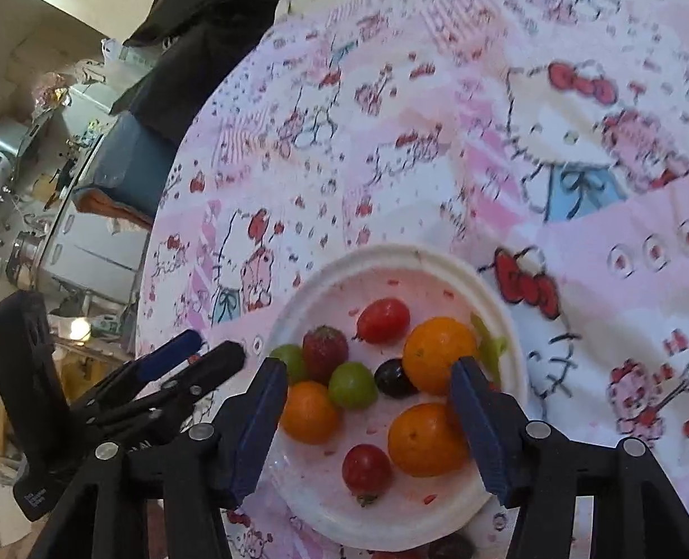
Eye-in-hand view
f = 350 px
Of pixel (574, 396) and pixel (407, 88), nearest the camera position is pixel (574, 396).
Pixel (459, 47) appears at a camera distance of 259 millimeters.
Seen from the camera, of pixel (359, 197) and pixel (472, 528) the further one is pixel (359, 197).
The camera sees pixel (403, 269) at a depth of 223 millimeters.
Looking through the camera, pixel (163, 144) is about 526 millimeters away.
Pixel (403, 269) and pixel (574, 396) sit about 132 millimeters from each other.
